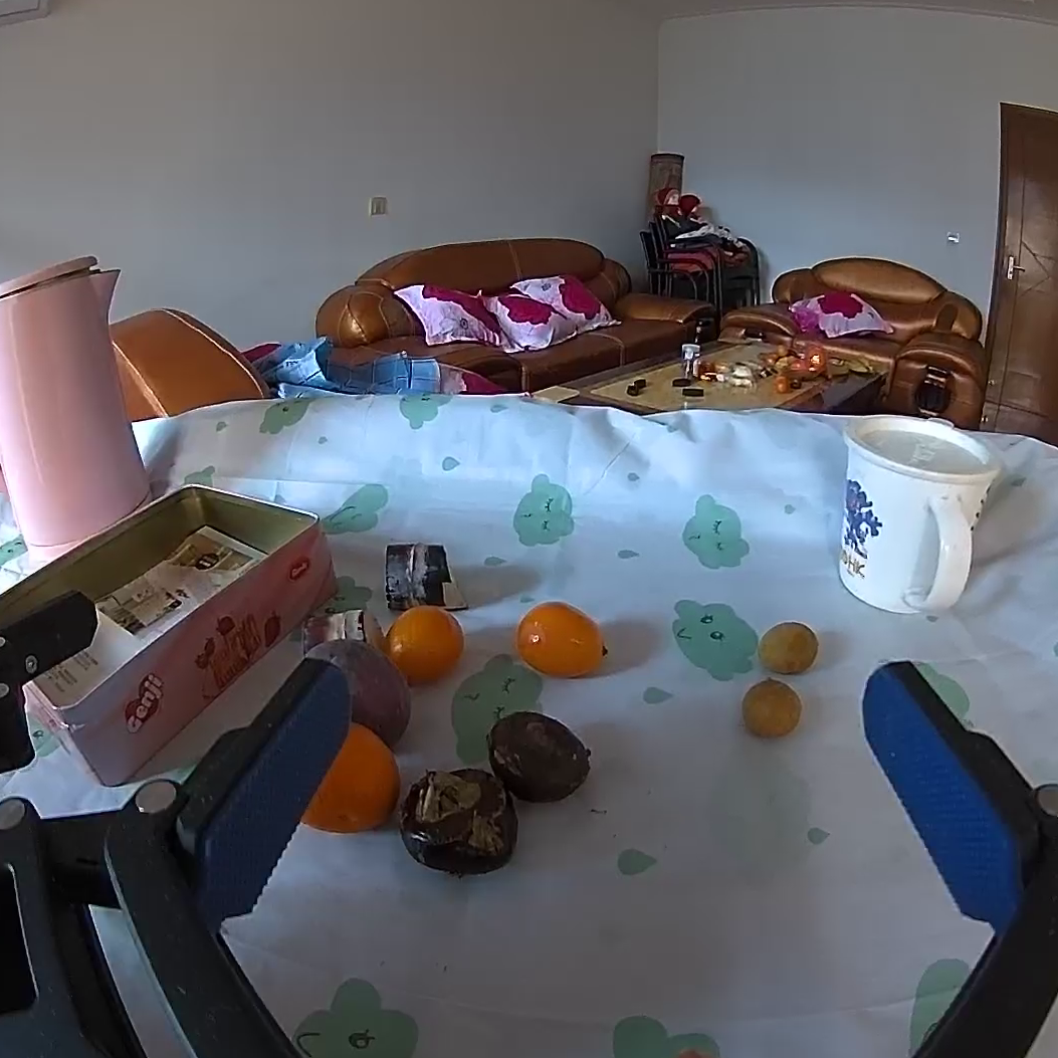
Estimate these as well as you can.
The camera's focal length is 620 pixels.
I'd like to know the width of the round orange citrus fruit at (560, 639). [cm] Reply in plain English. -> To fit around the round orange citrus fruit at (560, 639), the fingers should spread 4.5 cm.
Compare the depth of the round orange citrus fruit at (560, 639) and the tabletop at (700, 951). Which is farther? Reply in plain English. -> Of the round orange citrus fruit at (560, 639) and the tabletop at (700, 951), the camera is farther from the round orange citrus fruit.
